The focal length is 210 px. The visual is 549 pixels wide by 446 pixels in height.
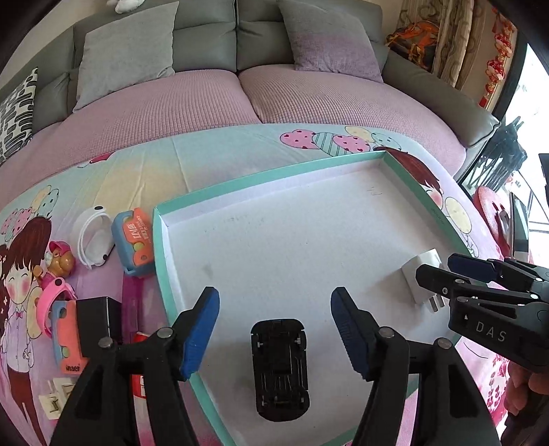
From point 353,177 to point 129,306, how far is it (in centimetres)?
28.1

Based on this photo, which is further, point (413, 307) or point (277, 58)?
point (277, 58)

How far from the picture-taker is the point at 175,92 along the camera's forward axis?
1.404ft

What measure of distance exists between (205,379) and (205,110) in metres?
0.435

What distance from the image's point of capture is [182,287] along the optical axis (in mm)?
159

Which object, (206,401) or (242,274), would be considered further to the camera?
(242,274)

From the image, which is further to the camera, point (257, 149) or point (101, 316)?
point (257, 149)

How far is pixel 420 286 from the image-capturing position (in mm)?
153

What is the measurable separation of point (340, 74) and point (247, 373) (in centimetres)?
85.4

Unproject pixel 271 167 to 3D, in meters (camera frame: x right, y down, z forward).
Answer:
(-0.004, -0.067, 0.253)

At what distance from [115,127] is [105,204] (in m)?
0.256

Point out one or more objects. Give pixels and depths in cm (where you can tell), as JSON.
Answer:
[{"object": "sofa", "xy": [240, 91], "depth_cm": 49.9}, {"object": "black toy car", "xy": [280, 369], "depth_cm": 10.9}, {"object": "white plug charger", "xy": [411, 271], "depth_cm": 16.6}, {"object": "black block", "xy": [99, 324], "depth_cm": 11.1}, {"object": "white band", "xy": [95, 237]}]

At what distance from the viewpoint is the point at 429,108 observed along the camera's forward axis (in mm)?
621

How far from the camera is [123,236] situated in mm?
157

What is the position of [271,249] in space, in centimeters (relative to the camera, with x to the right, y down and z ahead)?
(-0.3, 2.4, 18.7)

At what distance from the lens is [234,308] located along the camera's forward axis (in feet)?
0.506

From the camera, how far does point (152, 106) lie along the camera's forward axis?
0.377m

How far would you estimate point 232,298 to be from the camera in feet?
0.520
